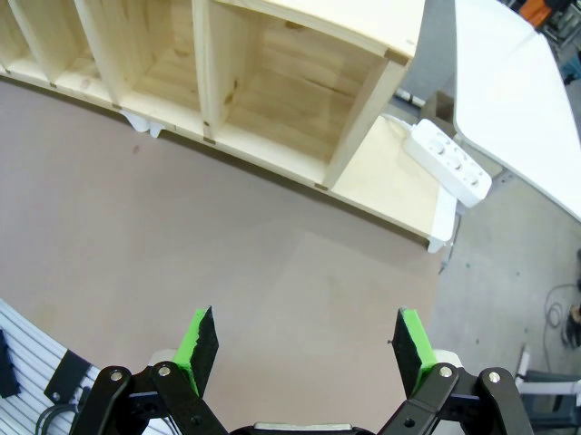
less depth (the point at (x=131, y=144) vs the point at (x=115, y=18)):
The point at (x=115, y=18).
the point at (x=102, y=340) depth from viewpoint:
16.6 in.
the point at (x=132, y=297) depth estimate:
17.9 in.
lens-to-point at (x=128, y=294) distance:
17.9 in.
the point at (x=241, y=124) distance from viewpoint:
19.9 in.
